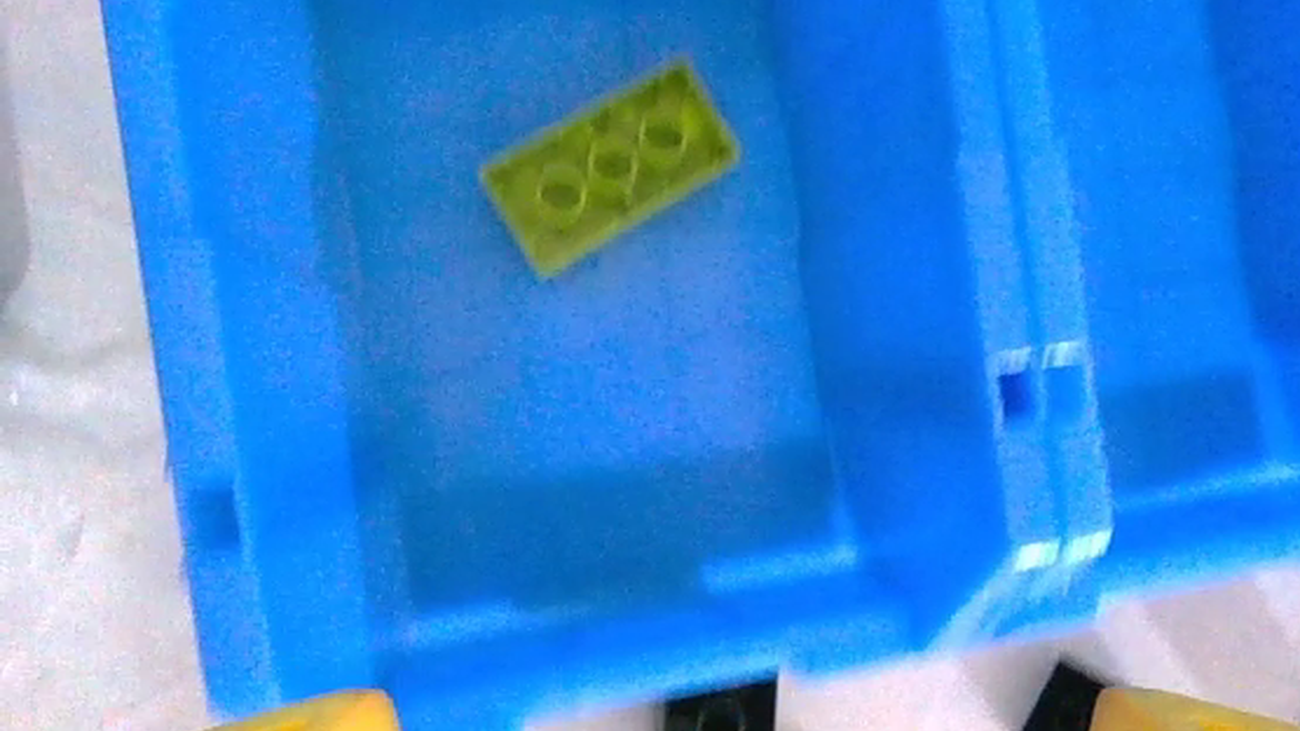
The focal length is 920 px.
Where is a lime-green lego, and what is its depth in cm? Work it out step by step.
Position in the image: (600, 172)
Endpoints: (509, 225), (712, 104)
Apparent size = sqrt((712 - 509)^2 + (225 - 104)^2) = 236 px
True size: about 6.4 cm
Depth = focal length * true size / apparent size = 920 * 6.4 / 236 = 24.9 cm
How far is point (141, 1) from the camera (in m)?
0.161
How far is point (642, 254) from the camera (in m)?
0.269
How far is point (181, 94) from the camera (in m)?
0.164
